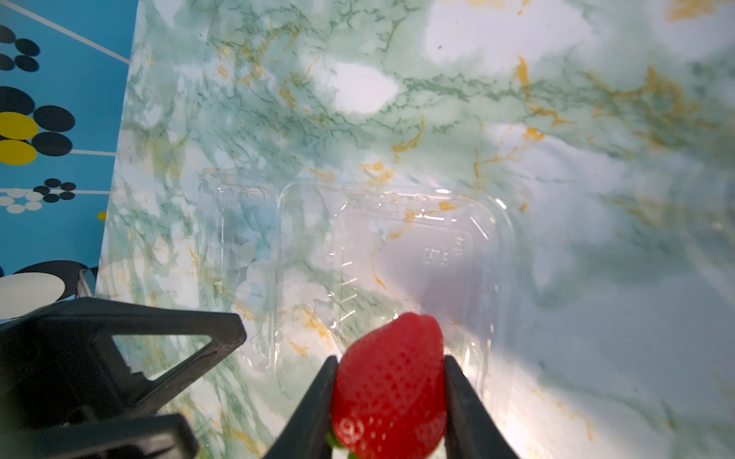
Query: How far left or right should I steer the arm to line up with the red strawberry?
Result: 0.002 meters to the right
Query: How far off is the red strawberry from whoever took this picture?
Result: 0.075 meters
